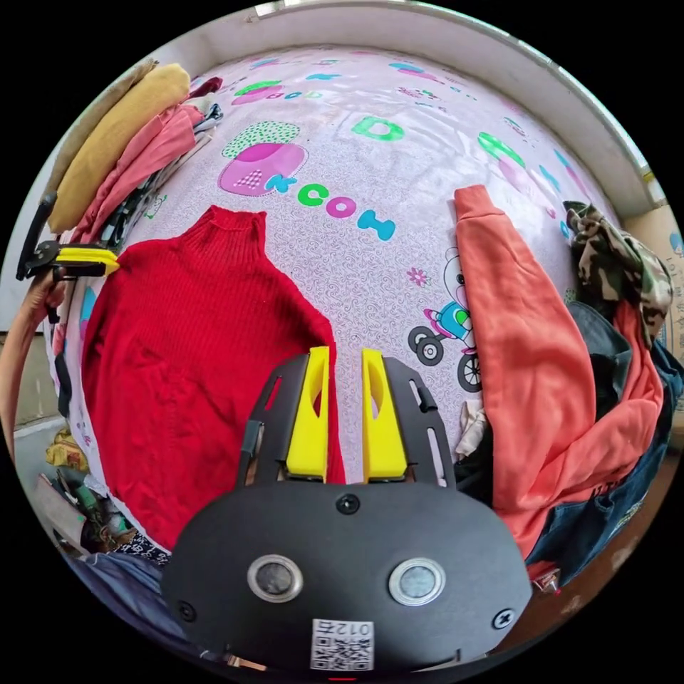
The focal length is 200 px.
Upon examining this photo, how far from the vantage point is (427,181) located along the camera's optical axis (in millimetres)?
257

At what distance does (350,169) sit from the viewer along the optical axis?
0.849 feet

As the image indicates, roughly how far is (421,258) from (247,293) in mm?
247

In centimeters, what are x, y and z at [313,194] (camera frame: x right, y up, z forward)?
(-4.2, 23.8, 25.8)

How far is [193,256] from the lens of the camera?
246 millimetres

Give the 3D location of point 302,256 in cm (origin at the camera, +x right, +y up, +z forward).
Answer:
(-5.1, 12.4, 25.6)

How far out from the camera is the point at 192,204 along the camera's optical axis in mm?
261

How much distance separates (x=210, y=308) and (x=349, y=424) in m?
0.253

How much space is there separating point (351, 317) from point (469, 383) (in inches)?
7.69

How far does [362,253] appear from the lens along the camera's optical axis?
0.836 feet

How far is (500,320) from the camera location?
23.2 cm

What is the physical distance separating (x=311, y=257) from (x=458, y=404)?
292 millimetres

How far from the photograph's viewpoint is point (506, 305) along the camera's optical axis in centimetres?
22.8

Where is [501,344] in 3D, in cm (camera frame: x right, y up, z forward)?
(22.9, 0.4, 22.8)

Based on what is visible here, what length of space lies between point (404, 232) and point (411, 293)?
0.095 meters

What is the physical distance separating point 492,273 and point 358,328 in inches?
8.57

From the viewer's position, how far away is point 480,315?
235 millimetres

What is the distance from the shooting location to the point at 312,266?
25.5 cm
